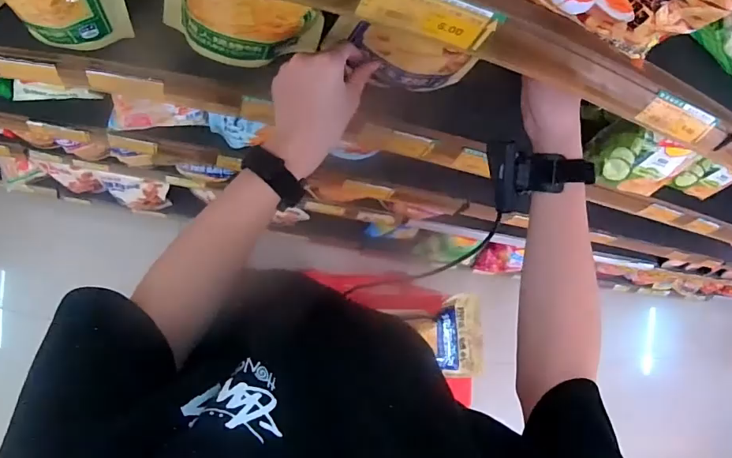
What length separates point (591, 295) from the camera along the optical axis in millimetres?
405

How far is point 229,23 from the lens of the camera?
388 mm

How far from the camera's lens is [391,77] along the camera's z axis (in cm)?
46.7

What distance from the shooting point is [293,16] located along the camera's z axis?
1.247ft

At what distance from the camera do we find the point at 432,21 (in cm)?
27.8

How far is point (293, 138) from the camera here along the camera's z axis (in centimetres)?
39.2

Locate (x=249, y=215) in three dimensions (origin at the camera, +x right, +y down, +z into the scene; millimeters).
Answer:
(-96, -11, 394)

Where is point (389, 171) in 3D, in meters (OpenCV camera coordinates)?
(0.043, -0.107, 0.898)

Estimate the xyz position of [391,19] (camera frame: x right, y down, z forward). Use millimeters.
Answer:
(14, -130, 282)

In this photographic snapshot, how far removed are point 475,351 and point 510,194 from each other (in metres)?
0.610

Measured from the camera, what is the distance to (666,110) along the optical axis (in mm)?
332

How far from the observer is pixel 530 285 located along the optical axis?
42.4 centimetres

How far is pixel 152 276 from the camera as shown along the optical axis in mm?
378
